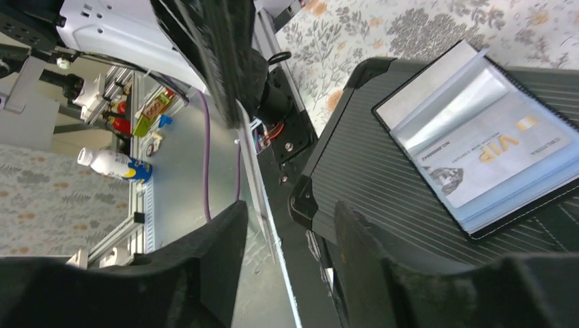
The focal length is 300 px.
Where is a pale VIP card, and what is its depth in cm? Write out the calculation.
Position in the image: (509, 137)
Edges: (473, 119), (511, 176)
Size in pixels = √((511 − 473)² + (176 − 119)²) = 69 px
True size ≈ 5.3 cm
Distance from the camera = focal length × true size / size in pixels = 300 × 5.3 / 69 = 23.0 cm
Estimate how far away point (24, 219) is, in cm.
165.5
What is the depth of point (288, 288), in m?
0.423
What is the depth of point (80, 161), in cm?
68.5
